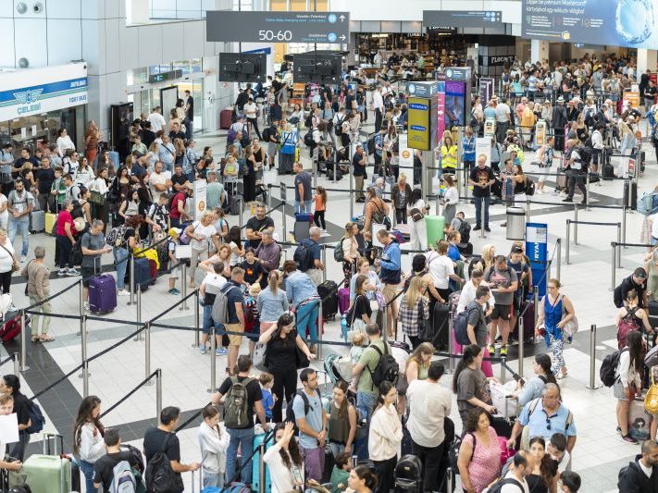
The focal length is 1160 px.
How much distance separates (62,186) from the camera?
21132mm

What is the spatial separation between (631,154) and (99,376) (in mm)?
16981

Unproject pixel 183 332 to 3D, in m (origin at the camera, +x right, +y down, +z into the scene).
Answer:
(-2.02, 1.20, 16.08)

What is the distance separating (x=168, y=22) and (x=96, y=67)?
4929 mm

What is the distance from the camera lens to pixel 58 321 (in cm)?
1639

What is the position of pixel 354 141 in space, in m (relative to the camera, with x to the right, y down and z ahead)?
(0.70, -2.83, 31.05)

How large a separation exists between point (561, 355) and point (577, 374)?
551 millimetres

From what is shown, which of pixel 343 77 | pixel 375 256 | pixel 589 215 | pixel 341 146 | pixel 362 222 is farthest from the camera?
pixel 343 77

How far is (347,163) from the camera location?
28.0 m

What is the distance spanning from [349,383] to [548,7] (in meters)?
38.3

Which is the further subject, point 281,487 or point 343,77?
point 343,77

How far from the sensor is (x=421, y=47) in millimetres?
58354

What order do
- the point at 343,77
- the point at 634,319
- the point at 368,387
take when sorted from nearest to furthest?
the point at 368,387 → the point at 634,319 → the point at 343,77

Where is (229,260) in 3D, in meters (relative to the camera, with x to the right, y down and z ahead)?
(-1.34, 0.19, 15.62)

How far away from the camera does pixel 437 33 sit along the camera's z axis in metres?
56.8

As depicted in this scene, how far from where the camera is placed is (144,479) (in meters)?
9.84

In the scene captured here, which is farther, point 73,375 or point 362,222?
point 362,222

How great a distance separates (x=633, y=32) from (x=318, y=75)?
1579 centimetres

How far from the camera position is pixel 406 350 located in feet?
39.9

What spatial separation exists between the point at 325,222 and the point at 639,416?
10.6 meters

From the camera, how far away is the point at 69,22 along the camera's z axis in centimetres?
2868

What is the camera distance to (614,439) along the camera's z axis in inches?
479

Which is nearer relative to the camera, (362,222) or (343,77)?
(362,222)
